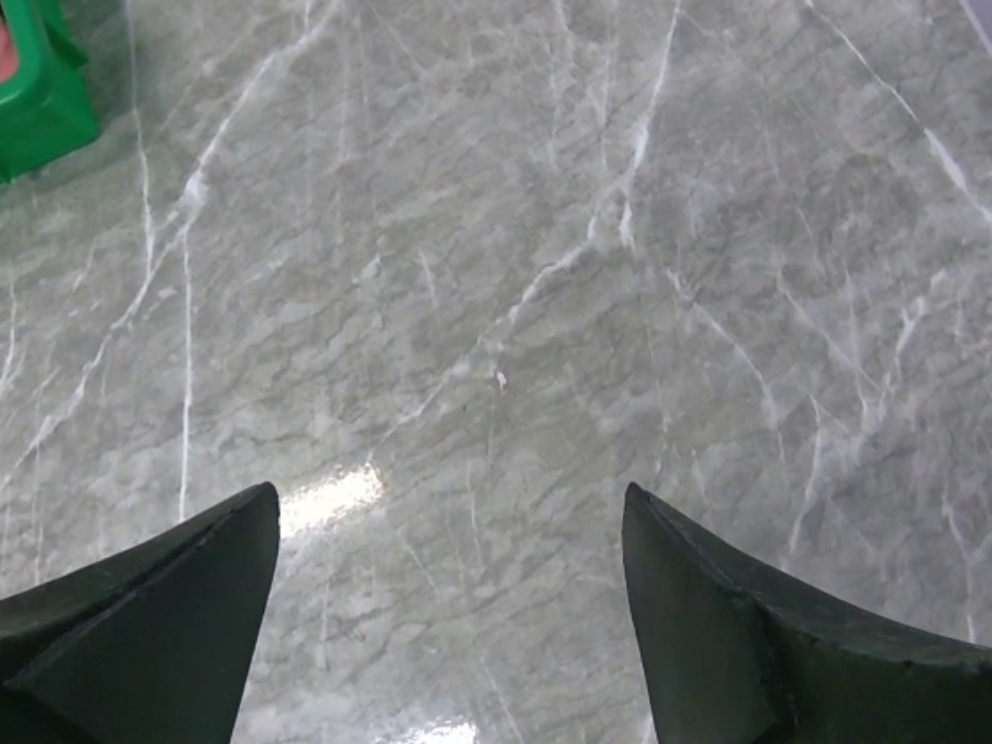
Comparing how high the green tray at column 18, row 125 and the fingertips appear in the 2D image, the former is higher.
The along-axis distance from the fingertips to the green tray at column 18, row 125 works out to 23.1 centimetres.
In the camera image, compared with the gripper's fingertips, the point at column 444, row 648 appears lower.
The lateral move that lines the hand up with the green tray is 21.0 centimetres left.
